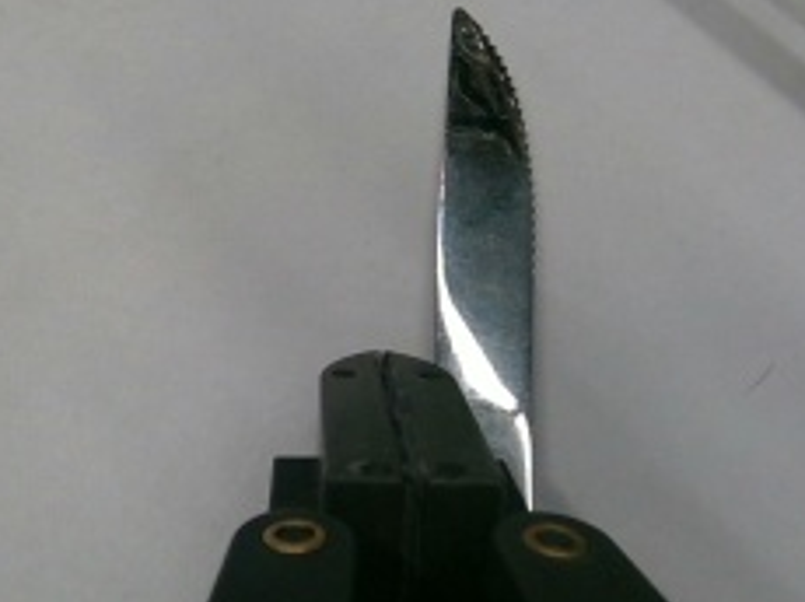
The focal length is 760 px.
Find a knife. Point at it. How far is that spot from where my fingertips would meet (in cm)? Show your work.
Where the fingertips would meet: at (363, 401), depth ≈ 11.2 cm
Knife: at (488, 236), depth ≈ 12.3 cm
Ahead = object depth − fingertip depth = 12.3 − 11.2 = 1.1 cm
Right of the fingertips ≈ 2.1 cm
Down from the fingertips ≈ -2.6 cm
Total distance = √(ahead² + right² + down²) = √(1.1² + 2.1² + (-2.6)²) = 3.5 cm
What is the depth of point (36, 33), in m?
0.139
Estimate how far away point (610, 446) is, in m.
0.111
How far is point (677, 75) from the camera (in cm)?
13.4
